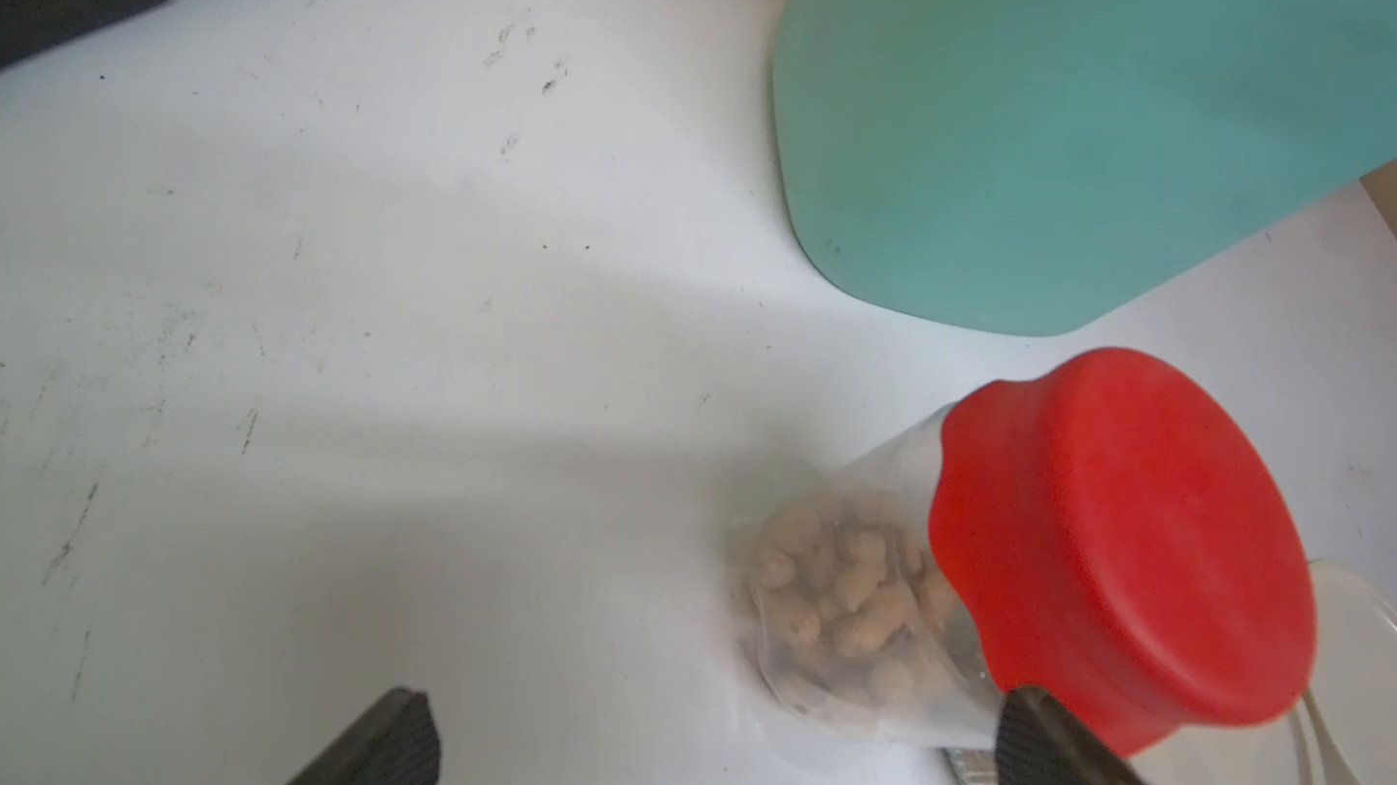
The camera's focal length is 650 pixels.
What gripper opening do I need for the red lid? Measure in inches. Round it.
3

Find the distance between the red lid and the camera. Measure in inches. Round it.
4

